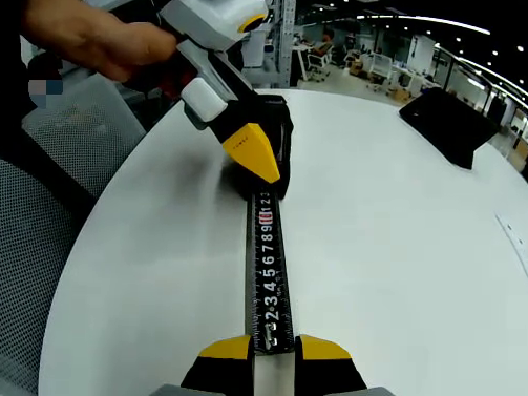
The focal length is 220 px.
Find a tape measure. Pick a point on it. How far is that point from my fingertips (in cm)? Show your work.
Where the fingertips would meet: pixel (283, 326), depth ≈ 12.5 cm
Tape measure: pixel (269, 326), depth ≈ 11.8 cm
Forward = object depth − fingertip depth = 11.8 − 12.5 = -0.7 cm
Right of the fingertips ≈ -0.8 cm
Down from the fingertips ≈ -0.4 cm
Total distance = √(forward² + right² + down²) = √((-0.7)² + (-0.8)² + (-0.4)²) = 1.1 cm
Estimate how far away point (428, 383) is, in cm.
10.4
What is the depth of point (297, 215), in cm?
20.2
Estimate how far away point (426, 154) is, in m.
0.320
